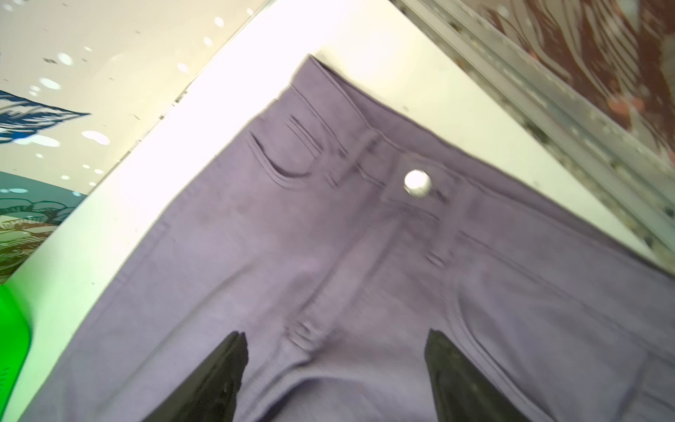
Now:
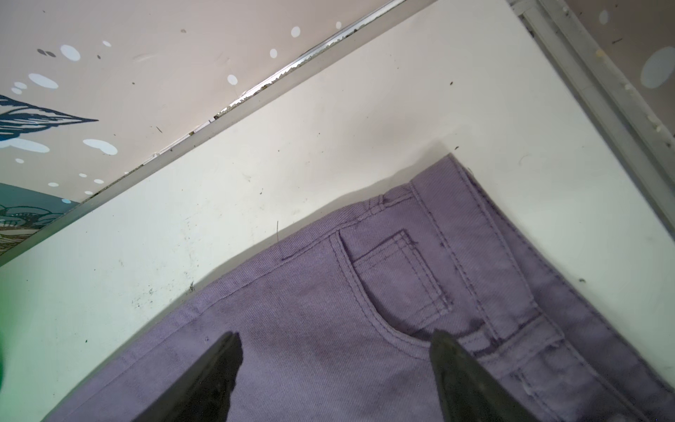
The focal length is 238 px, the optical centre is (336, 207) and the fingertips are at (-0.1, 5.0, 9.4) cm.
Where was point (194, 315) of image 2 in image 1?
[164, 228]
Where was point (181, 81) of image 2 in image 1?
[145, 74]
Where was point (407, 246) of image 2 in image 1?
[295, 125]
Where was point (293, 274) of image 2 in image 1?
[226, 173]
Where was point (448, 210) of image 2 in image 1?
[311, 87]
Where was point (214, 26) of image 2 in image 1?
[159, 26]
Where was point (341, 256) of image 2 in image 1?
[255, 148]
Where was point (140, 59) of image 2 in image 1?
[112, 59]
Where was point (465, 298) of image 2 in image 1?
[328, 140]
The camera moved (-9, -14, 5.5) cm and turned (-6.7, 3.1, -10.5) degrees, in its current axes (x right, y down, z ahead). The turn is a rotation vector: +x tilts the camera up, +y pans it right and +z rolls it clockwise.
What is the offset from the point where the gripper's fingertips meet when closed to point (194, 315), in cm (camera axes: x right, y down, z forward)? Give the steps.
In image 1: (164, 228)
Lens distortion: small
Without the rotation = (164, 228) rotated by (6.7, -3.1, 10.5) degrees = (144, 166)
Shift in y = 166 - 315 = -149 px
Pixels from centre = 166 - 207 = -41 px
Depth = (focal length * move down - pixels from centre * move ahead) / shift = (238 * (-14) - (-41) * 5.5) / (-149) = (-3332 - (-225.5)) / (-149) = -3106.5 / (-149) = 20.8 cm
Right of the camera ~ -12.4 cm
Down from the camera ~ 8.9 cm
From the fingertips = (right, down, depth) - fingertips = (-12.4, 8.9, 20.8) - (-0.1, 5.0, 9.4) = (-12.3, 3.9, 11.4) cm
Would the fingertips close on that exact spot? no
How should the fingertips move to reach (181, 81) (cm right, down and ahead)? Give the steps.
In image 1: (145, 74)
Lens distortion: small
Without the rotation = (145, 74) rotated by (6.7, -3.1, 10.5) degrees = (139, -13)
Shift in y = -13 - 81 = -94 px
Pixels from centre = -13 - 207 = -220 px
Depth = (focal length * move down - pixels from centre * move ahead) / shift = (238 * (-14) - (-220) * 5.5) / (-94) = (-3332 - (-1210)) / (-94) = -2122 / (-94) = 22.6 cm
Right of the camera ~ -14.8 cm
Down from the camera ~ -11.2 cm
From the fingertips = (right, down, depth) - fingertips = (-14.8, -11.2, 22.6) - (-0.1, 5.0, 9.4) = (-14.7, -16.2, 13.2) cm
Would the fingertips close on that exact spot? no
